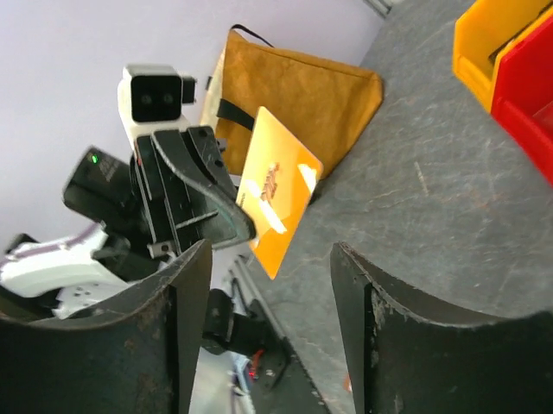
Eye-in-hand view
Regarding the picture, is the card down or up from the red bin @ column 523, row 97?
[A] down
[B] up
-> A
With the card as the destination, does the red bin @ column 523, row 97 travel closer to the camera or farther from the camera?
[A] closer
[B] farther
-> A
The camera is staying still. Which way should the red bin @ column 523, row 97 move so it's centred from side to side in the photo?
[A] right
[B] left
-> B
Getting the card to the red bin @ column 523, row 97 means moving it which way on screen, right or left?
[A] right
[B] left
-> A
